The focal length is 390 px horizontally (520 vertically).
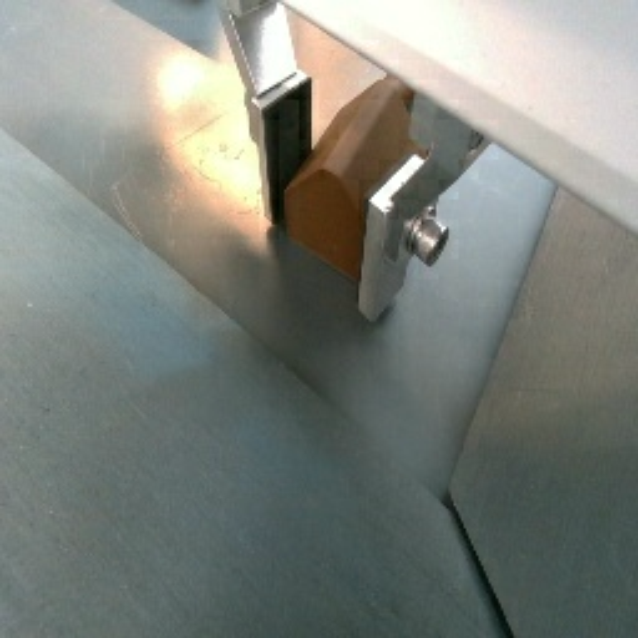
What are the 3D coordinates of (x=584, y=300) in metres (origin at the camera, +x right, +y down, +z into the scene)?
(0.083, -0.004, 0.117)

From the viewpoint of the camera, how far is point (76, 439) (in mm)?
71

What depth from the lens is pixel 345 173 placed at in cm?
12.6

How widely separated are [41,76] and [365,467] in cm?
22.3

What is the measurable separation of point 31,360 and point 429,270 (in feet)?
0.426

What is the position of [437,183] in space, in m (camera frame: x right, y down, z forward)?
(0.033, -0.026, 0.101)

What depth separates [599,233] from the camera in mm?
128

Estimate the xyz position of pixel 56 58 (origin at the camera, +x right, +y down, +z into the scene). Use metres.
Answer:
(-0.138, -0.105, 0.208)

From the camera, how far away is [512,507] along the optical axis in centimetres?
9.7

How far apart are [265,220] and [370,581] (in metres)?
0.115

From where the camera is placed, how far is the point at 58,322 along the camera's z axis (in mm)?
94

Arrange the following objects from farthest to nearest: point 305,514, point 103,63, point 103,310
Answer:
point 103,63
point 103,310
point 305,514

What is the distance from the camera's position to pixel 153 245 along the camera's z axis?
15.9cm

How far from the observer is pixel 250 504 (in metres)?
0.078

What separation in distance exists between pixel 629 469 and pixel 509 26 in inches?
2.88

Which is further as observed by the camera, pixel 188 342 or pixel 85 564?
pixel 188 342

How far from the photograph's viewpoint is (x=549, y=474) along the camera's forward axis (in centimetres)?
9.5

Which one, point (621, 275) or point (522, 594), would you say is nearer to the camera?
point (522, 594)

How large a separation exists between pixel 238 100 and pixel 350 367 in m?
0.120

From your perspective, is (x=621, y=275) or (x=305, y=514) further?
(x=621, y=275)

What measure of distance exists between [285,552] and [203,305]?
76 mm

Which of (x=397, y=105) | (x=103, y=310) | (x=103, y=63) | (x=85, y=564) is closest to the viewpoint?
(x=85, y=564)

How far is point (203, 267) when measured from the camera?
15.5 centimetres
